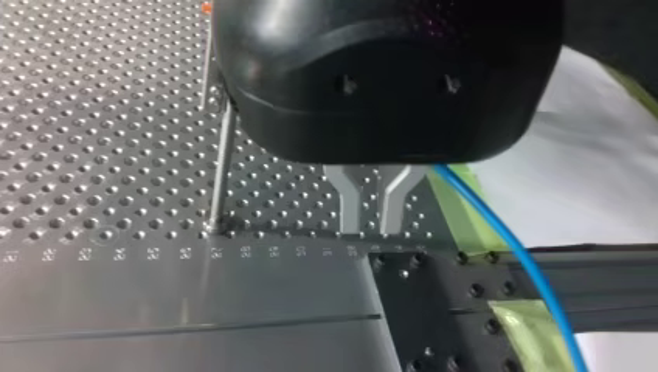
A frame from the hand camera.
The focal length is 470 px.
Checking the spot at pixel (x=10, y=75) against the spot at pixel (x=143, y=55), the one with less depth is the spot at pixel (x=10, y=75).
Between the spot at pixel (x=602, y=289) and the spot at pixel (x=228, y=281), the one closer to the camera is the spot at pixel (x=228, y=281).
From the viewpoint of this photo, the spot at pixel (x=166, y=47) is 46.7 cm away.
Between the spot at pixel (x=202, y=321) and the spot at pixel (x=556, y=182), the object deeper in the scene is the spot at pixel (x=556, y=182).
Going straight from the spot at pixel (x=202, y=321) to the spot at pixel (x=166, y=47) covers 30.0 cm.
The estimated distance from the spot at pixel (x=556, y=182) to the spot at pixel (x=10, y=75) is 51.2 cm.
